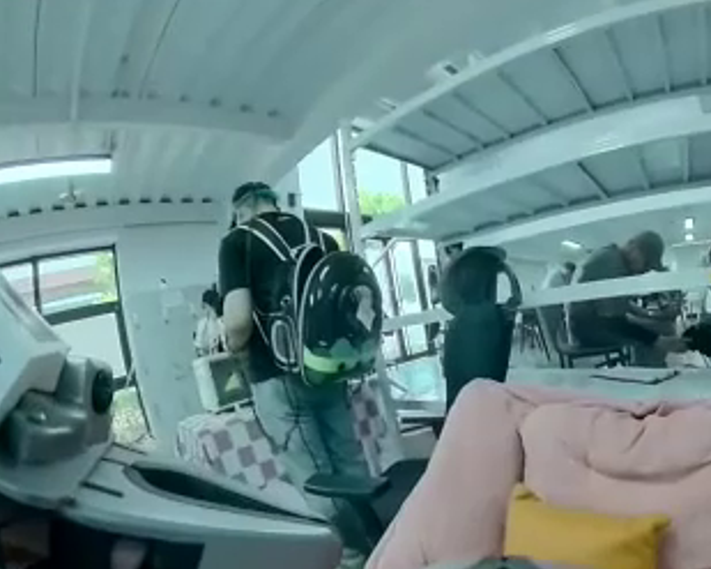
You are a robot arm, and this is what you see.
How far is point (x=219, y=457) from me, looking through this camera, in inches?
I'd say 51in.

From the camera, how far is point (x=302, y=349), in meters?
0.99m.

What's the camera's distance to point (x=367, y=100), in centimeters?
255cm or so.

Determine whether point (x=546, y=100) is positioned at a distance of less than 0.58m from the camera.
No

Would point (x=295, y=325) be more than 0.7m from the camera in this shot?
Yes

